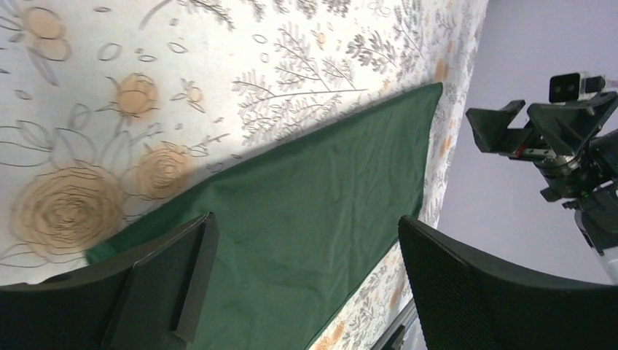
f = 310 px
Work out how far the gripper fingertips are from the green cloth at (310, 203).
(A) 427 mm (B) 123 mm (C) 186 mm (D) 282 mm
(B)
